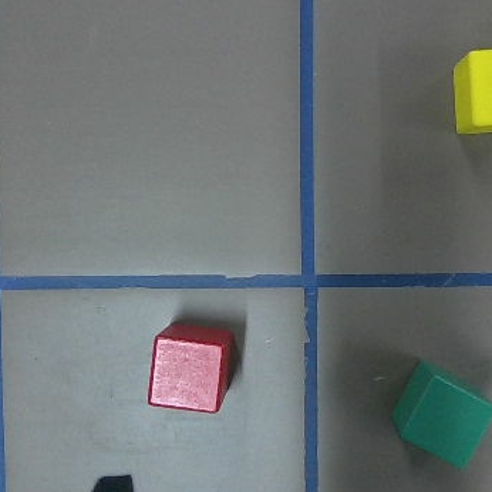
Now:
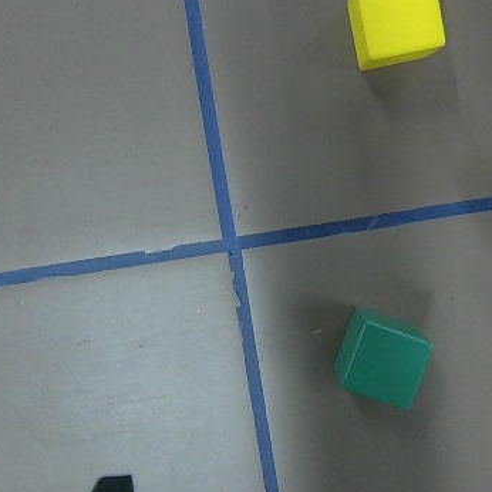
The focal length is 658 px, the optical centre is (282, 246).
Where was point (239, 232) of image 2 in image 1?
[318, 270]
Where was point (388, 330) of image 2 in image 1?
[454, 387]
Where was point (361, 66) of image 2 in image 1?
[459, 130]
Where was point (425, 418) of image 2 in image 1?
[474, 481]
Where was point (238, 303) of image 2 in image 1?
[306, 339]
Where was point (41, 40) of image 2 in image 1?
[162, 65]
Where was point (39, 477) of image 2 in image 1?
[88, 479]
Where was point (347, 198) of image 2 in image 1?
[427, 253]
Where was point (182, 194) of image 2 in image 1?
[270, 226]
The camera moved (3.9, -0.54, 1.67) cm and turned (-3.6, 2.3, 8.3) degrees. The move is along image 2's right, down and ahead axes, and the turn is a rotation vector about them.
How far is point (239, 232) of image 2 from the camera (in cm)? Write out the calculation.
Match in image 1: (318, 270)
Lens distortion: small
Without the rotation = (318, 270) rotated by (3.6, -2.3, -8.3) degrees = (292, 225)
Shift in x = 292 - 239 = 53 px
Pixels from centre = 292 - 282 = 10 px
Depth = (focal length * move right - pixels from centre * move ahead) / shift = (658 * 3.9 - 10 * 1.67) / 53 = (2566.2 - 16.7) / 53 = 2549.5 / 53 = 48.1 cm
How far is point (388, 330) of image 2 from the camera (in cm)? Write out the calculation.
Match in image 1: (454, 387)
Lens distortion: small
Without the rotation = (454, 387) rotated by (3.6, -2.3, -8.3) degrees = (440, 319)
Shift in x = 440 - 388 = 52 px
Pixels from centre = 440 - 282 = 158 px
Depth = (focal length * move right - pixels from centre * move ahead) / shift = (658 * 3.9 - 158 * 1.67) / 52 = (2566.2 - 263.86) / 52 = 2302.34 / 52 = 44.3 cm
